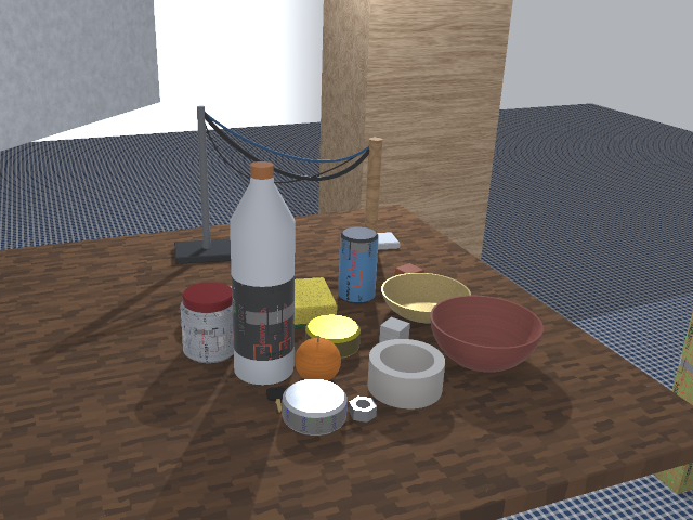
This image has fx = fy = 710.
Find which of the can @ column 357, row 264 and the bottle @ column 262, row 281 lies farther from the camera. the can
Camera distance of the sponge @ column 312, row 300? ~117.6 cm
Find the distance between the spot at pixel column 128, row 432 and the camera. ~89.8 cm
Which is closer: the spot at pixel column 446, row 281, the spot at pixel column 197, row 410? the spot at pixel column 197, row 410
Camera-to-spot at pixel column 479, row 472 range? ~86.2 cm
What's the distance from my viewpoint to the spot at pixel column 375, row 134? ~211.8 cm
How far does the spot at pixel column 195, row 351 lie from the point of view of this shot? ~104.5 cm
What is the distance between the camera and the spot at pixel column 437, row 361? ~99.9 cm
